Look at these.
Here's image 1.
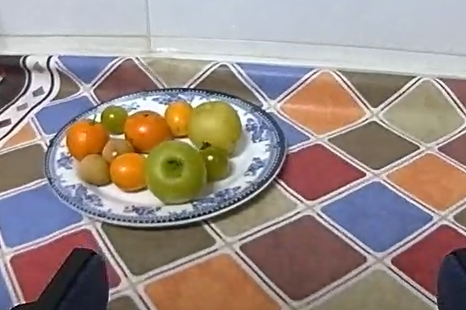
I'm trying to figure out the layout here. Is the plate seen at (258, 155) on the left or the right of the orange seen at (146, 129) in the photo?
right
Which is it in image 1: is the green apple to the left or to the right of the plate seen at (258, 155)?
left
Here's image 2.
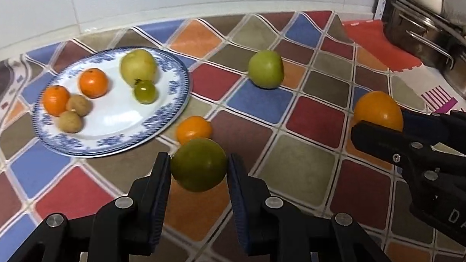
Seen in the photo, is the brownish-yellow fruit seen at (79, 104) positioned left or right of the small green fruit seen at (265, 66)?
left
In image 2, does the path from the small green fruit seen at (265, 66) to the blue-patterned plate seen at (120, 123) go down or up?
down
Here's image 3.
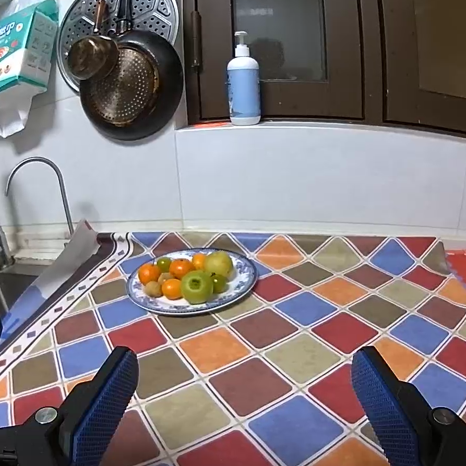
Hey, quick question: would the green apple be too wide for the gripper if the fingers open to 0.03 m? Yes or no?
yes
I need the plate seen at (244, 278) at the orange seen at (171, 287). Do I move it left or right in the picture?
left
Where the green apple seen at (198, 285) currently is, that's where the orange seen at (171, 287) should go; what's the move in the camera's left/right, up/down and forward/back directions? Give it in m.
right: 0.044; up: 0.005; back: 0.022
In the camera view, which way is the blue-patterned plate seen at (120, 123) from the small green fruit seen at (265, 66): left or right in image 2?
left
